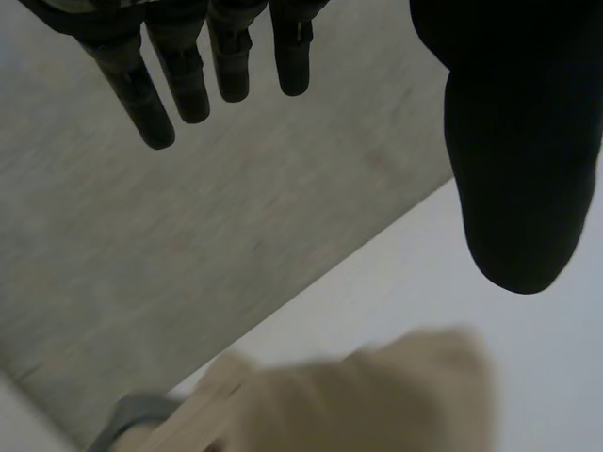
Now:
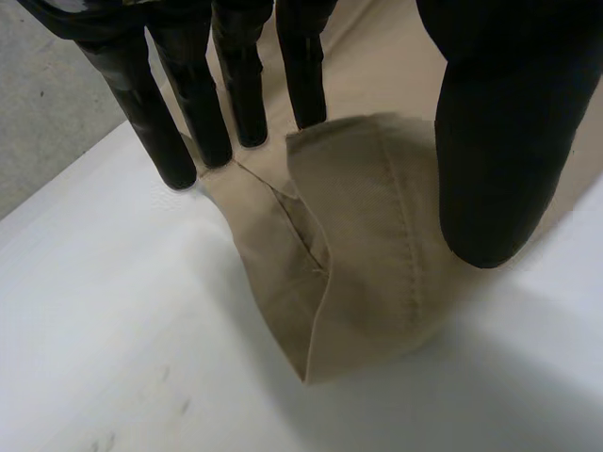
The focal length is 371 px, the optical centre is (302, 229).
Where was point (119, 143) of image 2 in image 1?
[336, 306]
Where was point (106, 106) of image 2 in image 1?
[311, 258]
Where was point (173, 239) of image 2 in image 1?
out of view
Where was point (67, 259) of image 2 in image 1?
out of view
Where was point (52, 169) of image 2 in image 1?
[249, 320]
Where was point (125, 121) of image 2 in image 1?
[328, 275]
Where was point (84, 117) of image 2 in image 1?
[289, 268]
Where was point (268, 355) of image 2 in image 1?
out of view
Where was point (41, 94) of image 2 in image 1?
[257, 246]
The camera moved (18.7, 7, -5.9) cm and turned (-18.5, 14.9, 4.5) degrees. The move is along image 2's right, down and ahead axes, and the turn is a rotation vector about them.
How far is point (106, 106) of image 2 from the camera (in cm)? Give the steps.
In image 1: (311, 258)
Lens distortion: small
Without the rotation = (311, 258) rotated by (18.5, -14.9, -4.5) degrees = (208, 138)
Shift in x = 208 - 106 = 102 px
Pixels from centre = 208 - 302 = -94 px
Depth = (focal length · move right - pixels from centre · move ahead) / shift = (371 · 18.7 - (-94) · (-5.9)) / 102 = (6937.7 - 554.6) / 102 = 6383.1 / 102 = 62.6 cm
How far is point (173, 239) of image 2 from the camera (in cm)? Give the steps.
In image 1: out of view, so can't triangulate
Depth ≈ 25.2 cm
